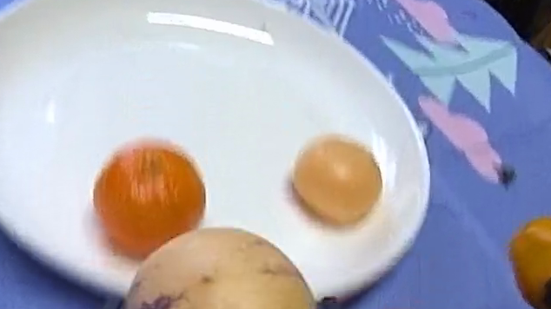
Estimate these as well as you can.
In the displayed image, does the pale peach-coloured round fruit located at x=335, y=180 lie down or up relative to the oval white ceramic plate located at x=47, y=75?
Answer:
Down.
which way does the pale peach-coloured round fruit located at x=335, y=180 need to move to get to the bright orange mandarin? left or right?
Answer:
Left.
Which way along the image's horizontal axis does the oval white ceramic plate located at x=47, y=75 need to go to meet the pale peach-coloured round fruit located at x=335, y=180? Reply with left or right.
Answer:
Right.
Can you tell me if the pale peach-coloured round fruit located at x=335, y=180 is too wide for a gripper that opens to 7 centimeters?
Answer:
No.
